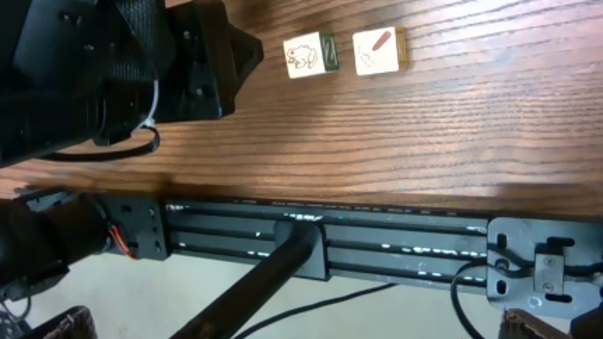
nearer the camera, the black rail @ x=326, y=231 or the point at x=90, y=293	black rail @ x=326, y=231
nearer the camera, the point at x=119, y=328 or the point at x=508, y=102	point at x=508, y=102
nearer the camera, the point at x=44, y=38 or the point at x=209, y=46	point at x=44, y=38
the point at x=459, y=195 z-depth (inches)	13.6
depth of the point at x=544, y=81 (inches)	11.9
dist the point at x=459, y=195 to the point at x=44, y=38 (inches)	11.5
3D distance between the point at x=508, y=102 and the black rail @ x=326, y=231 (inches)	6.7
